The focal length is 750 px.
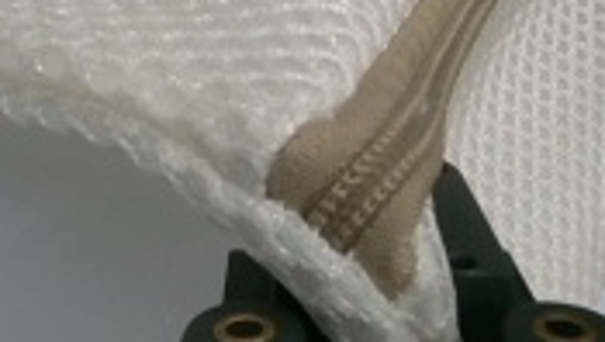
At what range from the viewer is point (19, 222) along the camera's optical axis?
126 millimetres

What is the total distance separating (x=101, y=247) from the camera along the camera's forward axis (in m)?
0.128

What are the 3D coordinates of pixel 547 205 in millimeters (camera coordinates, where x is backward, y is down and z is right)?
(-132, 6, 43)

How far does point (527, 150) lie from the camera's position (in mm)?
133

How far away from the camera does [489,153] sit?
0.416 ft

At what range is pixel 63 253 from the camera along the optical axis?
125 millimetres

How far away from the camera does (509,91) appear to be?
5.61 inches

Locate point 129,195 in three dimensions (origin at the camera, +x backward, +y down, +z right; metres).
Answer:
(-0.124, 0.004, -0.029)

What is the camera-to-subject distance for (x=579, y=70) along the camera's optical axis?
0.152m

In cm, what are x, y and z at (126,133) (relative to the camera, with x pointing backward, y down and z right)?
(-8.0, -0.4, -1.9)

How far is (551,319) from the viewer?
7.0cm

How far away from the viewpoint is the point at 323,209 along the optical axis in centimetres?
7.7
